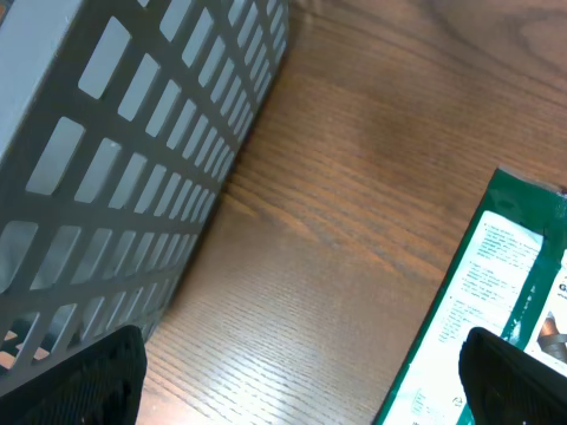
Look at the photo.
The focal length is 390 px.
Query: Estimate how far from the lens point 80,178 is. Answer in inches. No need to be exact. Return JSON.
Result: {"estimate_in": 5}
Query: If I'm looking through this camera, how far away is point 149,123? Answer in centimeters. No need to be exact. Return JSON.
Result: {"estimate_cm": 17}
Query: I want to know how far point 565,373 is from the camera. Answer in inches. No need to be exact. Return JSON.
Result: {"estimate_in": 11}
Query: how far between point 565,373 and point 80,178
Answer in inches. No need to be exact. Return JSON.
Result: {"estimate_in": 14}
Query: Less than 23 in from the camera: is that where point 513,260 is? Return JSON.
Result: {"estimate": true}
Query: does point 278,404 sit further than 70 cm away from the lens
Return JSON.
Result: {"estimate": false}
